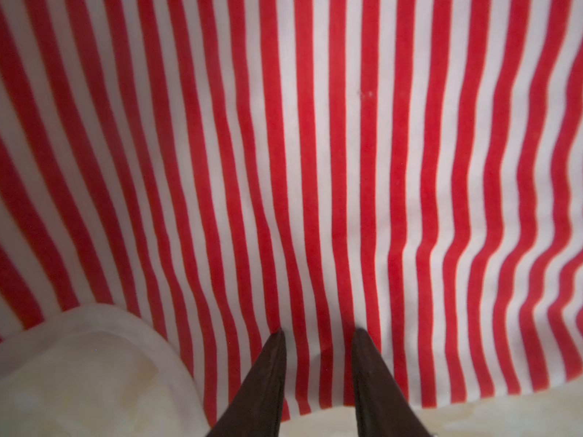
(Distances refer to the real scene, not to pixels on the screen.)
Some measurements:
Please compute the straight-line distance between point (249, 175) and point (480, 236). 81 mm
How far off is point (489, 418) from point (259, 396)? 103 mm
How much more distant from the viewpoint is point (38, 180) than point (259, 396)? 31 mm
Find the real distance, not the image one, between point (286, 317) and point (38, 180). 101 mm
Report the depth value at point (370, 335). 94 mm
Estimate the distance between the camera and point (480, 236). 77 mm
